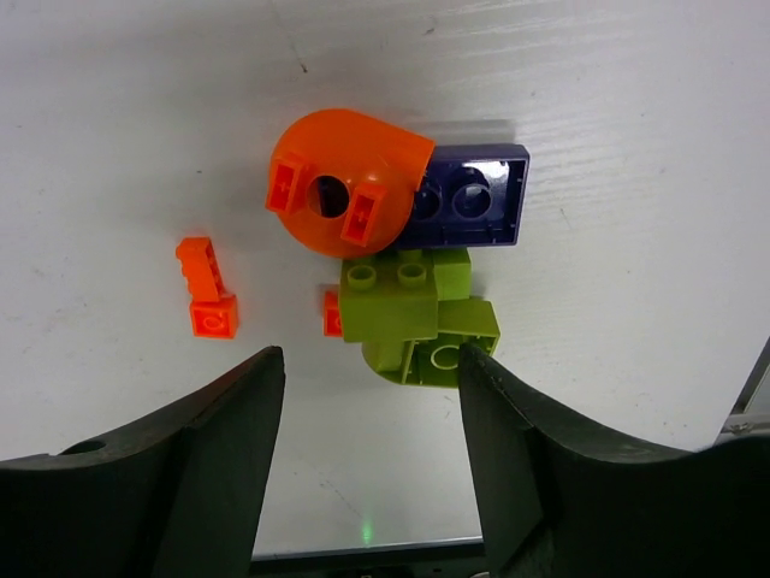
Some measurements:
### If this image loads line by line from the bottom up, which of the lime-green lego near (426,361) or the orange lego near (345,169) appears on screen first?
the lime-green lego

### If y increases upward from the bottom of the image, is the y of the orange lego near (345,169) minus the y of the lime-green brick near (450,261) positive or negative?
positive

